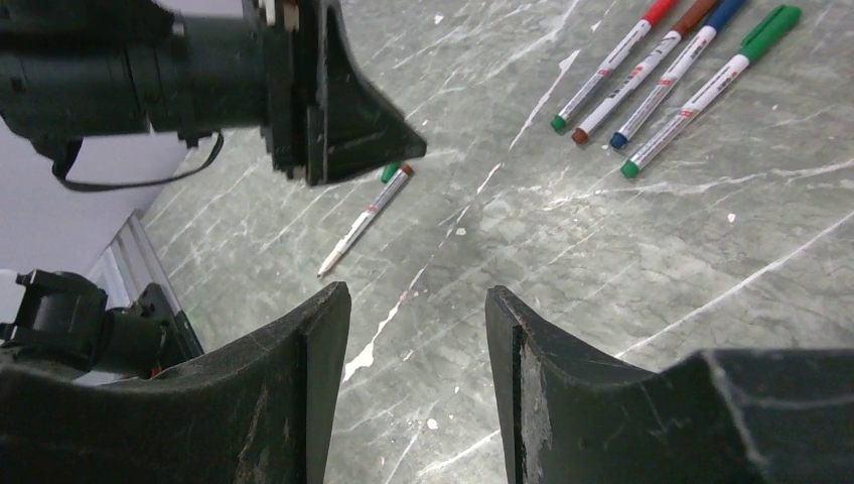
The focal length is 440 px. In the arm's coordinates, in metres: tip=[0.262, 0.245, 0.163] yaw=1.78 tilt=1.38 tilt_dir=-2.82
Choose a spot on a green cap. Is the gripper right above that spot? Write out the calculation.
Green cap: at (760, 35)
Going straight down, the gripper lands at: (554, 372)
Gap right in the image ≈ 0.160 m
Gap up in the image ≈ 0.187 m
Image right, in the arm's axes = (cos(yaw), sin(yaw)) = (cos(1.78), sin(1.78)) = (-0.208, 0.978)
Image up, in the arm's axes = (-sin(yaw), cos(yaw)) = (-0.978, -0.208)
Move = gap right * image right + gap up * image up = 0.160 * (-0.208, 0.978) + 0.187 * (-0.978, -0.208) = (-0.216, 0.118) m
New position = tip + move = (0.262, 0.245) + (-0.216, 0.118) = (0.046, 0.363) m
Distance to move = sqrt((-0.216)^2 + 0.118^2) = 0.246 m
Lined up (within 0.02 m)? 0.246 >= 0.02, so no
